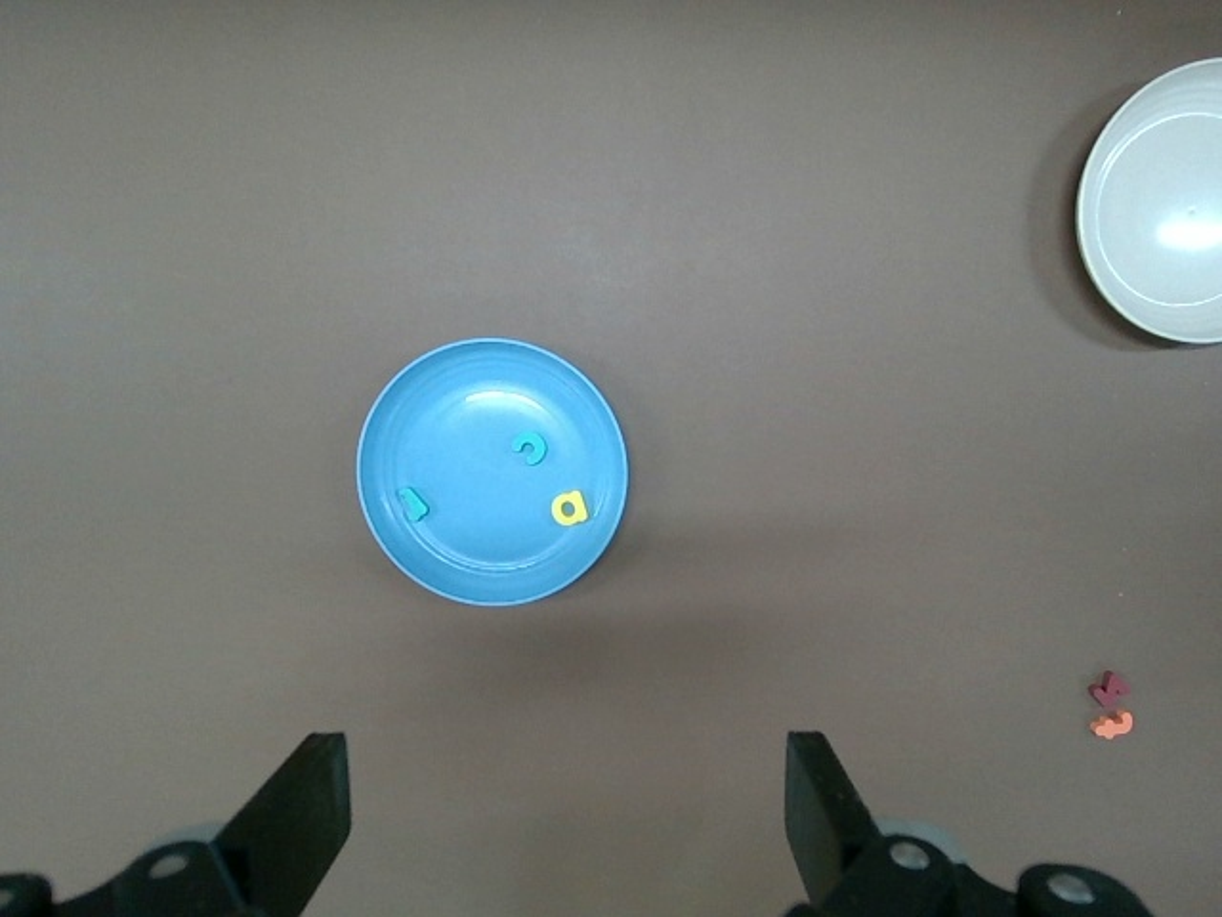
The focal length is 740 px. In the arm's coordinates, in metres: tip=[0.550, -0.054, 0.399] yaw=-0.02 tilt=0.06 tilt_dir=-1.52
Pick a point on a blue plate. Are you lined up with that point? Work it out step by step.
Blue plate: pixel (480, 409)
Going straight down, the gripper lands at: (601, 471)
Error right in the image ≈ -0.090 m
Error up in the image ≈ 0.047 m
Image right, in the arm's axes = (cos(yaw), sin(yaw)) = (cos(-0.02), sin(-0.02)) = (1.000, -0.020)
Image up, in the arm's axes = (-sin(yaw), cos(yaw)) = (0.020, 1.000)
Move = error right × image right + error up × image up = -0.090 × (1.000, -0.020) + 0.047 × (0.020, 1.000) = (-0.089, 0.049) m
New position = tip + move = (0.550, -0.054) + (-0.089, 0.049) = (0.461, -0.005) m
Length of the move = √((-0.089)² + 0.049²) = 0.102 m
Lined up (within 0.02 m)? 0.102 ≥ 0.02, so no
